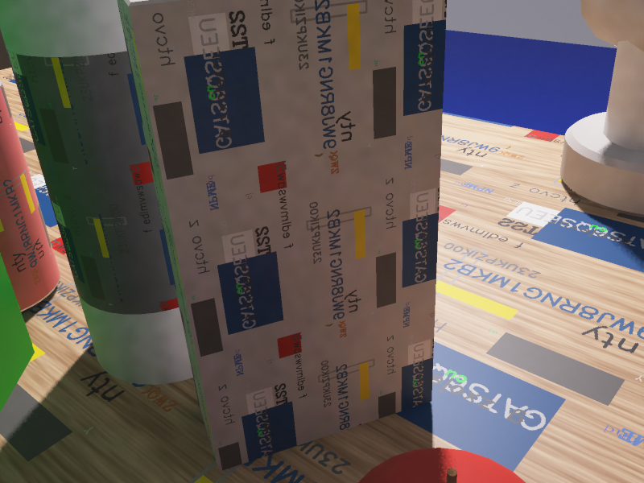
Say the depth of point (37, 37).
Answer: ~0.223 m
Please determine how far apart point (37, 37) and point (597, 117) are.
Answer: ~0.388 m
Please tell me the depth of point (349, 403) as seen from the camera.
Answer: ~0.260 m
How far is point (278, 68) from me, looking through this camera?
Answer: ~0.187 m
